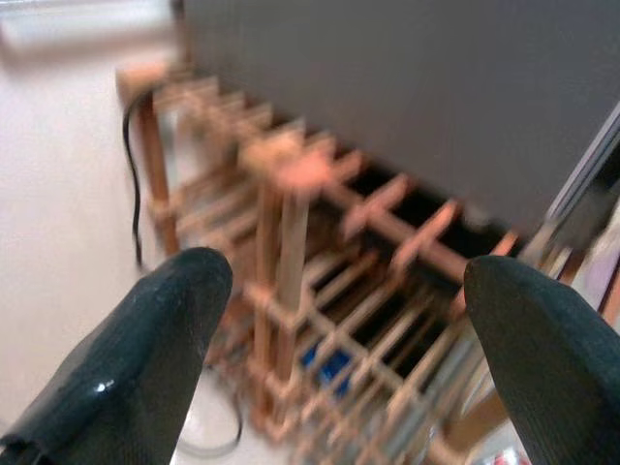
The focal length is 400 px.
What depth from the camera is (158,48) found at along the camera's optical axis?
1.447 ft

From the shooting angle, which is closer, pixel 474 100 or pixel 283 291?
pixel 474 100

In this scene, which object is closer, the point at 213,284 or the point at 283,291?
the point at 213,284

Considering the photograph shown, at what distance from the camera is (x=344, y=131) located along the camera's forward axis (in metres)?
0.348

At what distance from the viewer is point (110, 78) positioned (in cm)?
42.0

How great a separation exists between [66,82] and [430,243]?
38.4 cm

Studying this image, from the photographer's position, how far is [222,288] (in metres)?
0.093

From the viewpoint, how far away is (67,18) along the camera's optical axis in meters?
0.362

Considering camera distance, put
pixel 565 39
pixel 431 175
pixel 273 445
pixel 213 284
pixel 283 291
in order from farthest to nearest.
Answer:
1. pixel 273 445
2. pixel 283 291
3. pixel 431 175
4. pixel 565 39
5. pixel 213 284

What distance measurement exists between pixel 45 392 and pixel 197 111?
1.390 feet

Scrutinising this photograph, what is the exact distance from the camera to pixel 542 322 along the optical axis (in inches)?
2.81

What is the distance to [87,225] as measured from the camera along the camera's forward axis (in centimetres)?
49.0

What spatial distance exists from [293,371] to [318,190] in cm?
30.5

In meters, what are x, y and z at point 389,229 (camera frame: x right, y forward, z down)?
(0.060, 0.303, -0.006)

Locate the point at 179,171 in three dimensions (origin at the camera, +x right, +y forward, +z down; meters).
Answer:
(-0.175, 0.517, -0.085)

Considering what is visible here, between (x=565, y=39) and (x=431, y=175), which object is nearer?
(x=565, y=39)

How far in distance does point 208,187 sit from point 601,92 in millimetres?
443

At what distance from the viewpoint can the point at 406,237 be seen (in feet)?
0.983

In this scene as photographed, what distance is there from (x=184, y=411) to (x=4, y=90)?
0.414 metres

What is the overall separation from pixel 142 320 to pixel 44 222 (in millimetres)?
476

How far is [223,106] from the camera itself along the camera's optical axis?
44.3cm

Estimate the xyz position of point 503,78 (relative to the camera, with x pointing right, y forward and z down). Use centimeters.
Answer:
(11.9, 24.2, -9.8)

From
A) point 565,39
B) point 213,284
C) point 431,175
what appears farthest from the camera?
point 431,175
